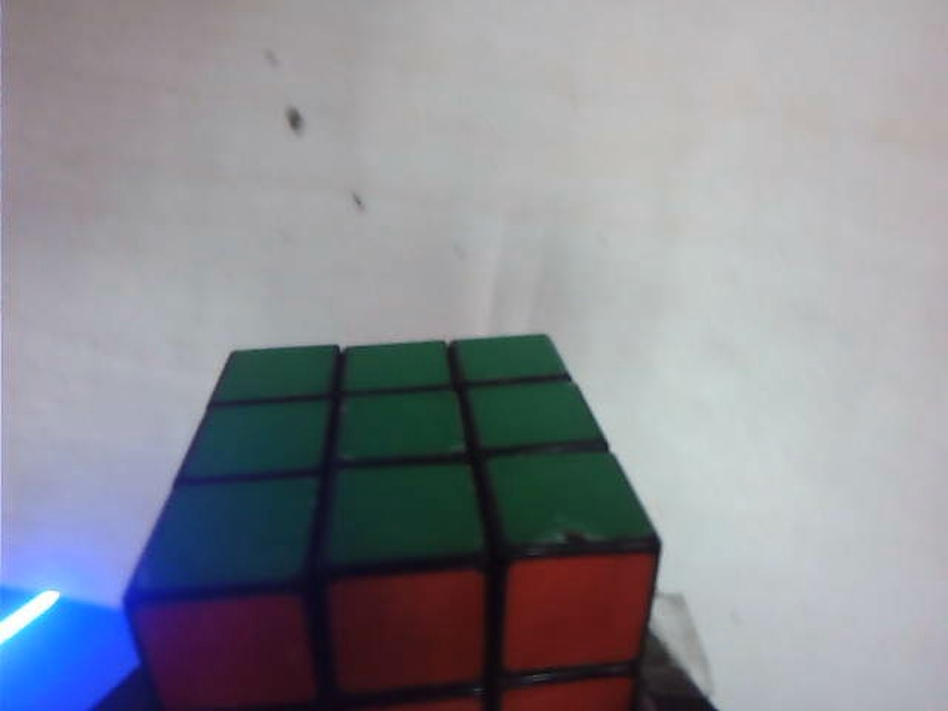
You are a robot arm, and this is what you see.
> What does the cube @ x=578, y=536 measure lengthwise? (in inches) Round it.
The longest side of the cube @ x=578, y=536 is approximately 1 in.
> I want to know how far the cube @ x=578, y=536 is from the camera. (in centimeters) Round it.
Measured from the camera, the cube @ x=578, y=536 is 8 cm away.
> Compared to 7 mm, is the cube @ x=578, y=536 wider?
Yes.
